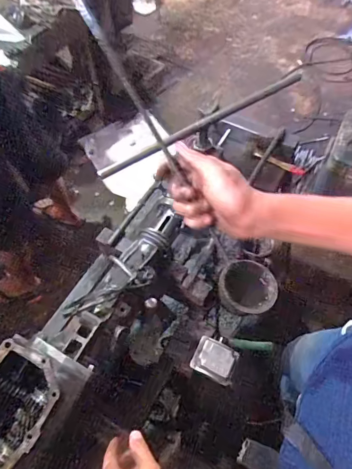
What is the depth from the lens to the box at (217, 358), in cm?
74.3
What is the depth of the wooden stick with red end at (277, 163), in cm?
98.4
